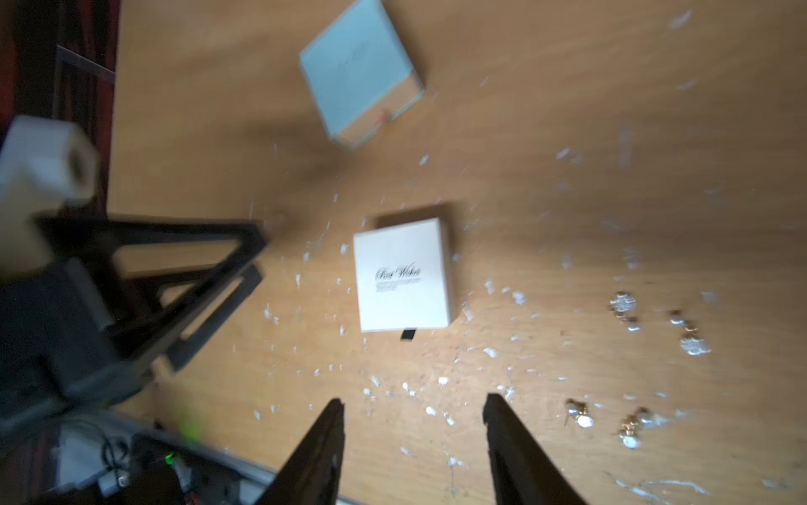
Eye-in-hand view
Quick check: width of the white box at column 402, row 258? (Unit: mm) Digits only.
79

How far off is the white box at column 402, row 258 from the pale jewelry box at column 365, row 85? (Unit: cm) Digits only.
15.1

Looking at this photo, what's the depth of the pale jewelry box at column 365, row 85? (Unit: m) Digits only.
0.256

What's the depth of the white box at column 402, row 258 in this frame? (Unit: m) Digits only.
0.233

